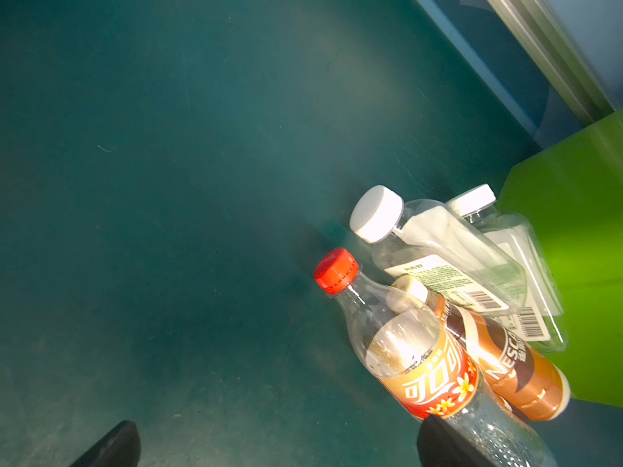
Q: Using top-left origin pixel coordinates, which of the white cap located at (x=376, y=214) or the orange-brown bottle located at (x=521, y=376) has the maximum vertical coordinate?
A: The orange-brown bottle.
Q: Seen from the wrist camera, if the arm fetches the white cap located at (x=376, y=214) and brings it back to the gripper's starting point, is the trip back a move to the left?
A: Yes.
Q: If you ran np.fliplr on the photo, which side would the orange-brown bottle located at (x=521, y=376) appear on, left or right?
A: Left.
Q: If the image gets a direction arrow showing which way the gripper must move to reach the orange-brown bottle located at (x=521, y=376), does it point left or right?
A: Right.
